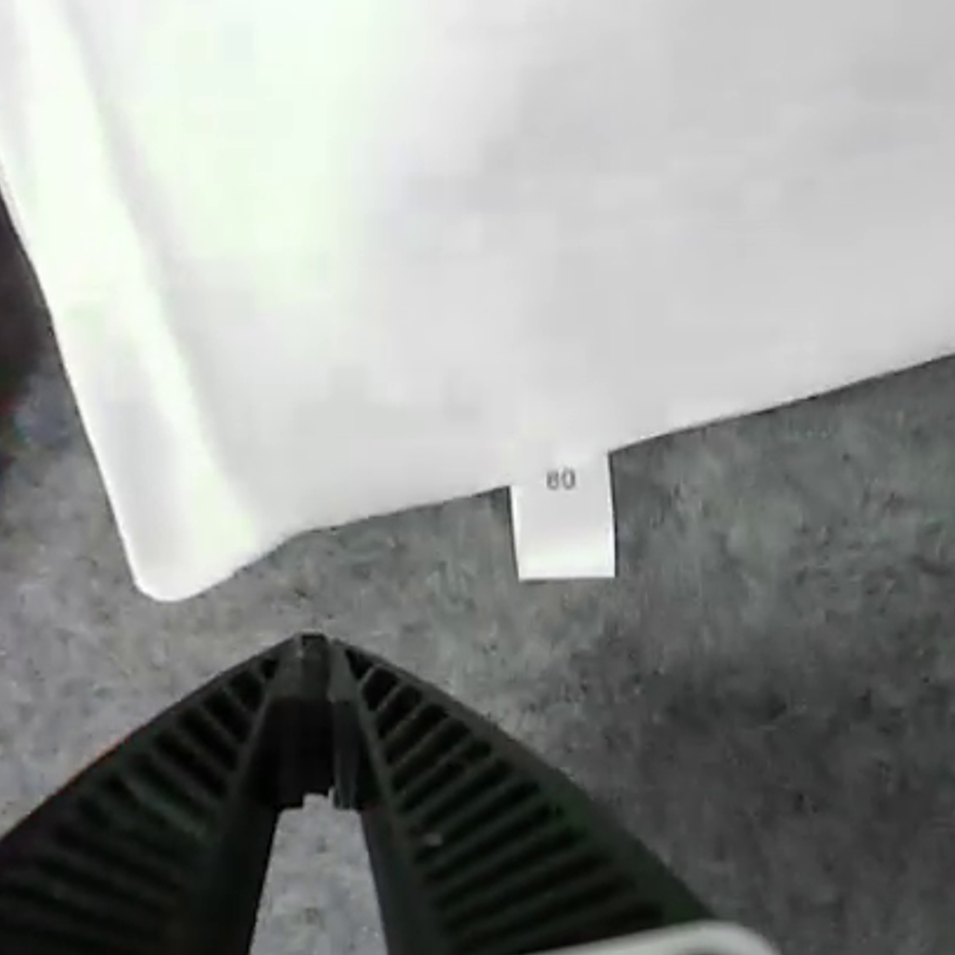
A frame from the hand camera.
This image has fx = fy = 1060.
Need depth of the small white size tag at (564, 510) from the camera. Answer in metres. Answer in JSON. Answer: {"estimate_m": 0.176}
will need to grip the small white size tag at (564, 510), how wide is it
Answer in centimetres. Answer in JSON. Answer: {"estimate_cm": 1.6}
